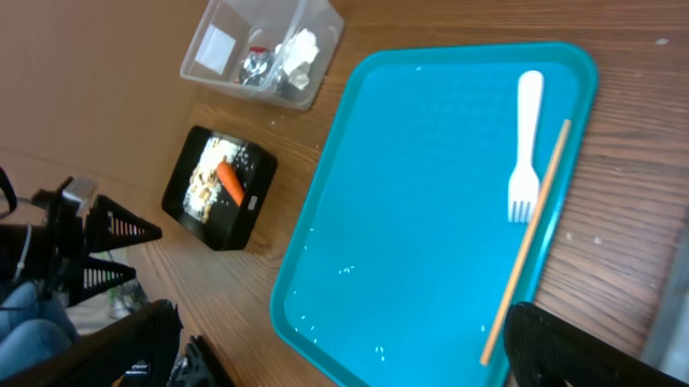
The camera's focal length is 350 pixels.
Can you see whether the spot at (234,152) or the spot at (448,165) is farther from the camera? the spot at (234,152)
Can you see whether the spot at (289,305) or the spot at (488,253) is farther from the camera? the spot at (289,305)
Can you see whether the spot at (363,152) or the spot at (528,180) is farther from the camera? the spot at (363,152)
